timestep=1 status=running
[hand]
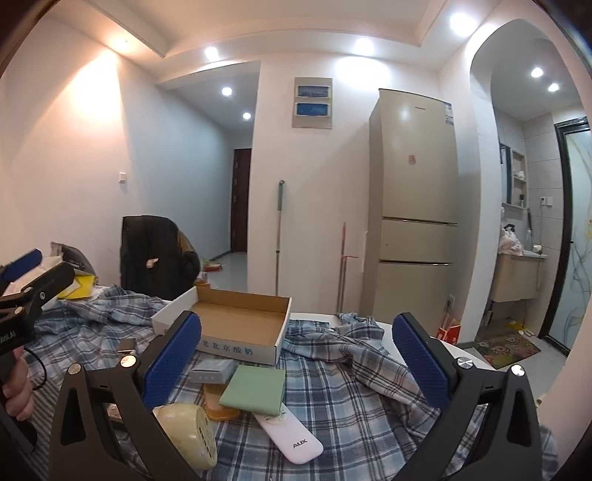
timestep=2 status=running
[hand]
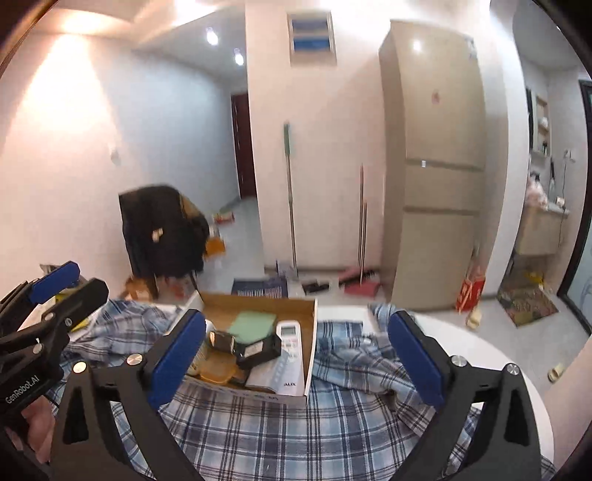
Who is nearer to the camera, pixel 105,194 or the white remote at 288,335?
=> the white remote at 288,335
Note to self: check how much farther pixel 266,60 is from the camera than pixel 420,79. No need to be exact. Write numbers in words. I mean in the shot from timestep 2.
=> forty-five centimetres
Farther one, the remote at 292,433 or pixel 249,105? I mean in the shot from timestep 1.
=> pixel 249,105
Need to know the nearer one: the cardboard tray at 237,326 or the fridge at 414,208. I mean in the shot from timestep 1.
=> the cardboard tray
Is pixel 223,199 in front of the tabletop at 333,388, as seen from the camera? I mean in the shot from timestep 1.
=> no
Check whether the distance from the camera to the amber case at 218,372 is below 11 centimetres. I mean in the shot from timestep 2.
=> no
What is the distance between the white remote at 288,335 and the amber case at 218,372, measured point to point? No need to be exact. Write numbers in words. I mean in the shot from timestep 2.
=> thirteen centimetres
